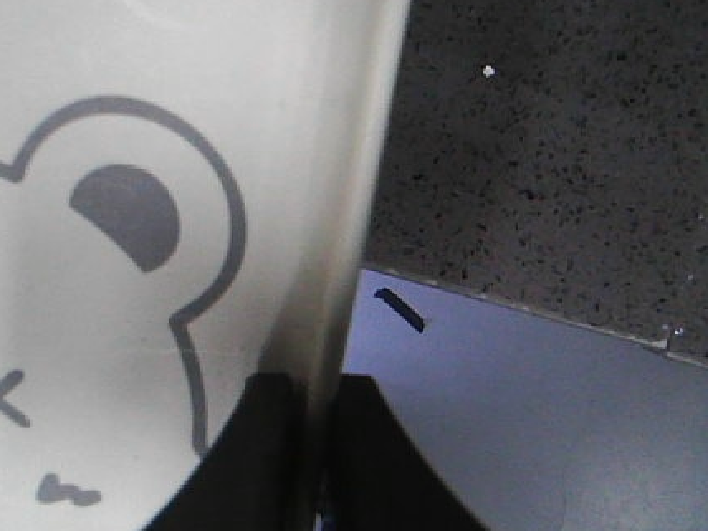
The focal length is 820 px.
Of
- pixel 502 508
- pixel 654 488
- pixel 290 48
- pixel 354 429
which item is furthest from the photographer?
pixel 502 508

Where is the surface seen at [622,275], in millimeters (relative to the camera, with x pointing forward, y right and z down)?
(264, 84, 3)

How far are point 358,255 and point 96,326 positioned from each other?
46mm

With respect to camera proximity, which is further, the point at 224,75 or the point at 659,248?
the point at 659,248

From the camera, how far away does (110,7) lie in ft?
0.390

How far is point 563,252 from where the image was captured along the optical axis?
0.867ft

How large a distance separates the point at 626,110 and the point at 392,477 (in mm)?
201

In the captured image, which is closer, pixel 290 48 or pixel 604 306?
pixel 290 48

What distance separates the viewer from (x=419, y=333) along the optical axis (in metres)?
1.120

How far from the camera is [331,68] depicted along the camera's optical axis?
120 mm

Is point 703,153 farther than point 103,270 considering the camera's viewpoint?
Yes

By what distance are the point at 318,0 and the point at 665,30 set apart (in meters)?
0.174

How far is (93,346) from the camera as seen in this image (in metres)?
0.133

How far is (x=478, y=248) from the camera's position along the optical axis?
0.265 meters

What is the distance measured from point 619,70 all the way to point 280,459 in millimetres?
204

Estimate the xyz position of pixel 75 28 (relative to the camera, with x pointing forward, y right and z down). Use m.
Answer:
(0.120, -0.042, -0.035)

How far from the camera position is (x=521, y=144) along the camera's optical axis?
0.856 ft

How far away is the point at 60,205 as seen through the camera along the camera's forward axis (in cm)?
12.7

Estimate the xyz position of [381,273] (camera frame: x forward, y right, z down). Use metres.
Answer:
(0.266, 0.009, 0.003)

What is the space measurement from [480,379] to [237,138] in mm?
879

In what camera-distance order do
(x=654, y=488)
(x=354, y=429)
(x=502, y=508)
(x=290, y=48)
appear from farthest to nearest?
(x=502, y=508), (x=654, y=488), (x=290, y=48), (x=354, y=429)

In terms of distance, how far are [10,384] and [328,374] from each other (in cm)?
5.8

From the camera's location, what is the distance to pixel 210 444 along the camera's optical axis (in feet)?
0.448
